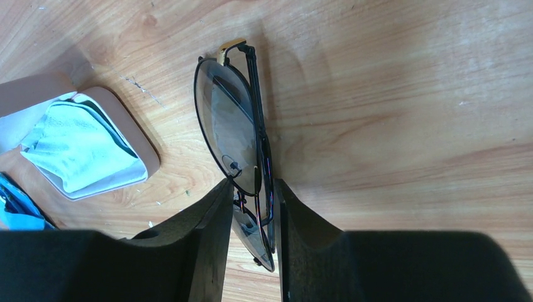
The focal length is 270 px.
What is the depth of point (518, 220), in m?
0.11
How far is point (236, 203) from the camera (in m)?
0.14
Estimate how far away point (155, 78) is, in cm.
15.0
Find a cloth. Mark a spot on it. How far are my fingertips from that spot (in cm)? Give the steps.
Where the fingertips would meet: pixel (253, 185), depth ≈ 14.9 cm
Cloth: pixel (71, 147), depth ≈ 22.3 cm
Ahead = object depth - fingertip depth = 22.3 - 14.9 = 7.4 cm
Right of the fingertips ≈ -15.5 cm
Down from the fingertips ≈ -2.1 cm
Total distance = √(ahead² + right² + down²) = √(7.4² + (-15.5)² + (-2.1)²) = 17.3 cm
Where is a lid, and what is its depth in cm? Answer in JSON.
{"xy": [28, 94], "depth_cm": 13.4}
